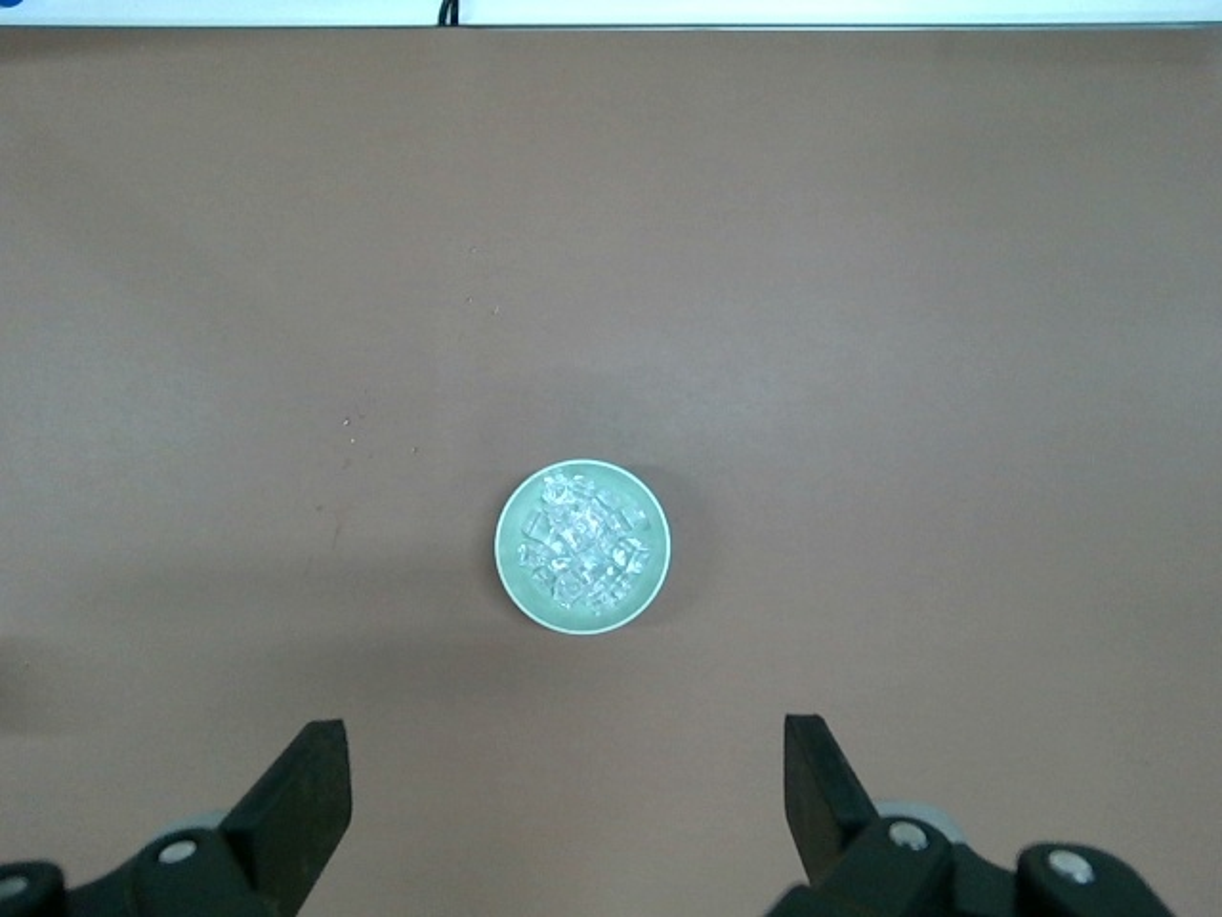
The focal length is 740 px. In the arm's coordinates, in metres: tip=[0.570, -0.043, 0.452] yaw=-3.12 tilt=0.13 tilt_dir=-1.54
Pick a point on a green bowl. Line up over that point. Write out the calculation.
Green bowl: at (621, 514)
Going straight down, the gripper lands at: (598, 541)
Gap right in the picture ≈ 0.018 m
Gap up in the picture ≈ 0.021 m
Picture right, in the arm's axes = (cos(yaw), sin(yaw)) = (cos(-3.12), sin(-3.12)) = (-1.000, -0.022)
Picture up, in the arm's axes = (-sin(yaw), cos(yaw)) = (0.022, -1.000)
Move = gap right × picture right + gap up × picture up = 0.018 × (-1.000, -0.022) + 0.021 × (0.022, -1.000) = (-0.018, -0.021) m
Goal = tip + move = (0.570, -0.043) + (-0.018, -0.021) = (0.552, -0.064) m
Length of the move = √((-0.018)² + (-0.021)²) = 0.028 m
Lined up before moving (within 0.02 m)? 0.028 ≥ 0.02, so no
